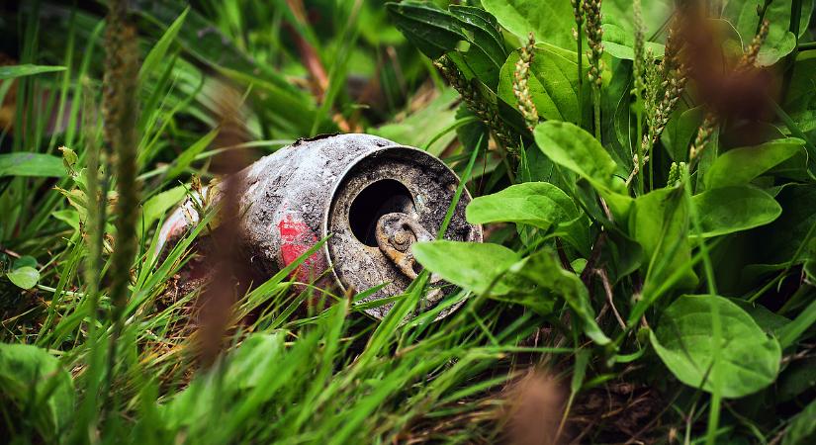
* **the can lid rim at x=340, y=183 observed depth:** 37 centimetres.
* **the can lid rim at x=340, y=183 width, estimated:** 5 centimetres.
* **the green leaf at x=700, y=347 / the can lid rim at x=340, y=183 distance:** 13 centimetres.
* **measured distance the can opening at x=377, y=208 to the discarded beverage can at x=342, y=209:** 3 centimetres.
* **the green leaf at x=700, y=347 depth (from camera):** 32 centimetres.
